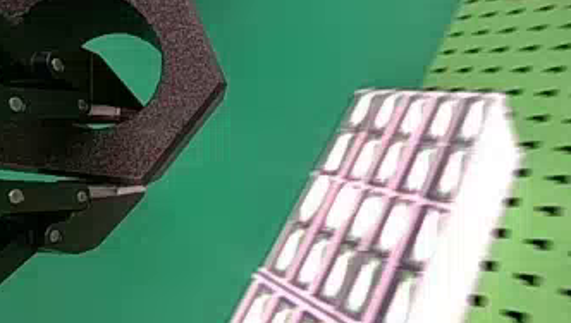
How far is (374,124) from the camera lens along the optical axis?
539 millimetres

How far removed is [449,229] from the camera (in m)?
0.416

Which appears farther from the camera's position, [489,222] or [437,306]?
[489,222]

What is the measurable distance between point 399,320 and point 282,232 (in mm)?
208

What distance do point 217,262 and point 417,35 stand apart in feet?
1.806

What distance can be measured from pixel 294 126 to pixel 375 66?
207 mm

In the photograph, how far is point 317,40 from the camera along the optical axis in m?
0.529

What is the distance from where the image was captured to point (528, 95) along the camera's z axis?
590 millimetres

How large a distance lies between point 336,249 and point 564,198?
1.034ft

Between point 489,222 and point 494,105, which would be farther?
point 489,222

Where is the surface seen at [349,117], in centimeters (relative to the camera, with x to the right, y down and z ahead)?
(10.0, -6.8, 57.1)

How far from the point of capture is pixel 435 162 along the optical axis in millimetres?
451

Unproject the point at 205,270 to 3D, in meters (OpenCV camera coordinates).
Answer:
(-0.100, 0.137, 0.471)

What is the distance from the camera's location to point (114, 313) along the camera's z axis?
0.402m

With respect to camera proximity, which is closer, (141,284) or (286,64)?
(141,284)

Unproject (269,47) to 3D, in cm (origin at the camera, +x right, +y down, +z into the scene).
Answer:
(-2.1, -14.8, 47.6)

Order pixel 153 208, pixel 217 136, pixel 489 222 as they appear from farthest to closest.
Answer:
pixel 489 222
pixel 217 136
pixel 153 208

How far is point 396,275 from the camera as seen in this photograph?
1.342 feet

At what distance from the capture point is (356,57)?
0.594 m

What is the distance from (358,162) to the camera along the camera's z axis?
1.718 feet

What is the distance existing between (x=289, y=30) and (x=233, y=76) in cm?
11.1

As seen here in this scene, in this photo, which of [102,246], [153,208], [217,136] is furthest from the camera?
[217,136]

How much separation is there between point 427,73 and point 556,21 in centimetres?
23.1
